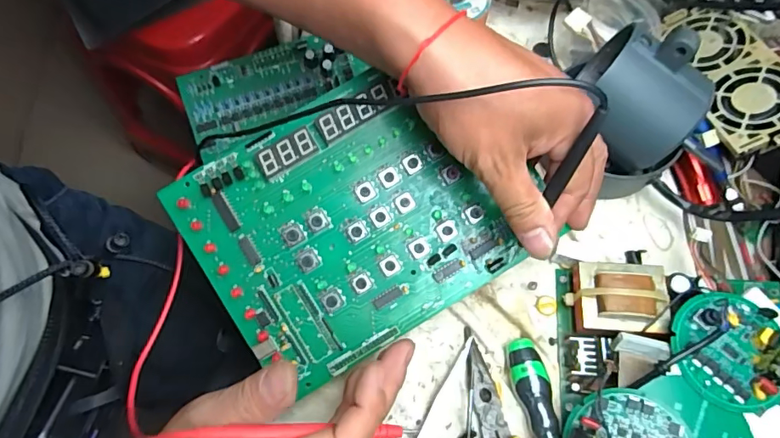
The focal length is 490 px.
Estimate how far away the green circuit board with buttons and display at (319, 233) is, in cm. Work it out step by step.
Edges: (230, 317), (469, 170)
True size ≈ 18.3 cm
Apparent size = √((469 − 230)² + (317 − 170)²) = 281 px
Distance from the camera = focal length × true size ÷ apparent size = 490 × 18.3 ÷ 281 = 31.9 cm
